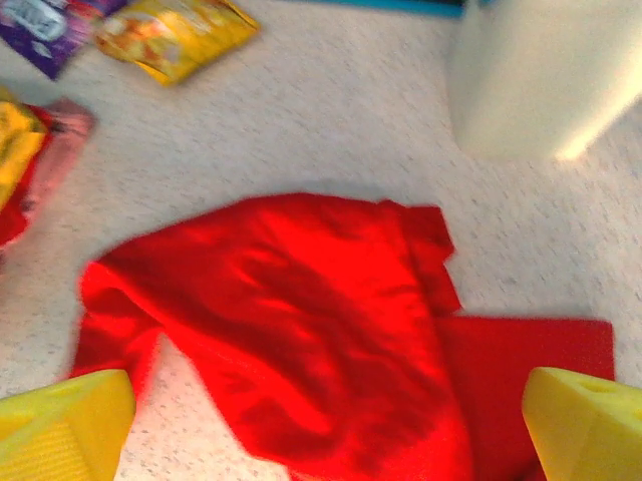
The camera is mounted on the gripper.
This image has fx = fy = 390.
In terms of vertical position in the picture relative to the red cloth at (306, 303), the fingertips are further down.
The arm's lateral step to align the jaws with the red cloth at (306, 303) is 0.5 inches to the left.
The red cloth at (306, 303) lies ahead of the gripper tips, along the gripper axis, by 6.0 inches.
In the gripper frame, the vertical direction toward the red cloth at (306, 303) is down.
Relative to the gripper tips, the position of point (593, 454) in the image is lower.
